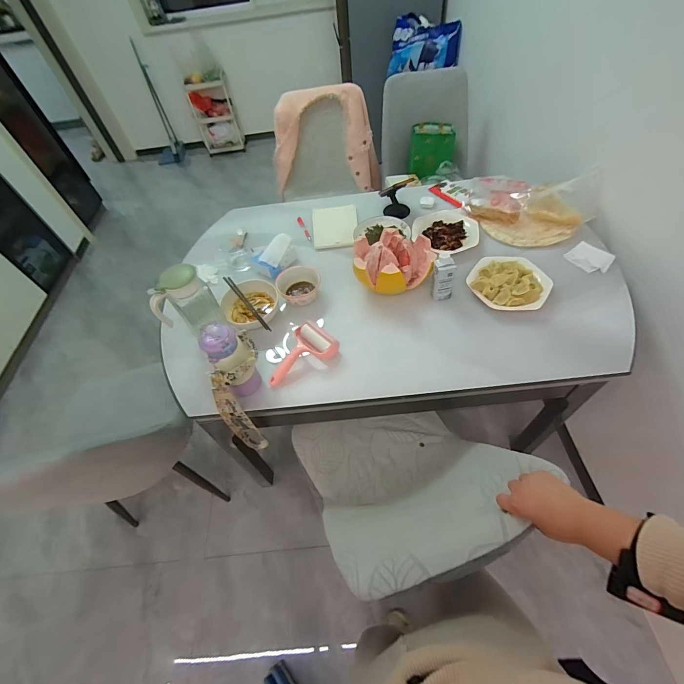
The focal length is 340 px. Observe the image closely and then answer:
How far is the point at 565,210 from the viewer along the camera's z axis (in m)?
0.993

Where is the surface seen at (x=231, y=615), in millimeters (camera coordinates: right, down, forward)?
(-373, 920, 1154)

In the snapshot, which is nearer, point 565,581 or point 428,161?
point 565,581

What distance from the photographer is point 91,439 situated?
125.5cm

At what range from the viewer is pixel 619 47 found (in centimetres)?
93.8

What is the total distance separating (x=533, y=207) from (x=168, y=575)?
171.1 centimetres

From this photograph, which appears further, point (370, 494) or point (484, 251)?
point (484, 251)

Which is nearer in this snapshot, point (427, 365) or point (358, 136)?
point (427, 365)

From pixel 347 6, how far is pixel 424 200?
1.528 metres

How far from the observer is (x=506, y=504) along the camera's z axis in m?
0.519

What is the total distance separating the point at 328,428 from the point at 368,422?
0.122 meters

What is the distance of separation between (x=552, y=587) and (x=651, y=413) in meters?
0.641

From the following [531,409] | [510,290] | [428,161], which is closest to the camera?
[510,290]

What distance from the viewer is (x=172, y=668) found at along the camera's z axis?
3.476 ft

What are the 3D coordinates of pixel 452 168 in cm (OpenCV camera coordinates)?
(49.7, -78.1, 154.7)

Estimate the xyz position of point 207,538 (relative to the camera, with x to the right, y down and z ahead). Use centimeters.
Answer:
(-50.0, 73.2, 127.9)

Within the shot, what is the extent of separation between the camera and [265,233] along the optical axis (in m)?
1.116

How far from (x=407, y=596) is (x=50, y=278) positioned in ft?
8.234

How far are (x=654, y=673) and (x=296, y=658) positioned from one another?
1.041 m

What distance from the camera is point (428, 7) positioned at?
6.133 ft

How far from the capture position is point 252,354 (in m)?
0.763

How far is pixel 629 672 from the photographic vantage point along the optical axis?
1.006 m

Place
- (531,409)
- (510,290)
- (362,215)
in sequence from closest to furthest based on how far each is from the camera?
1. (510,290)
2. (362,215)
3. (531,409)
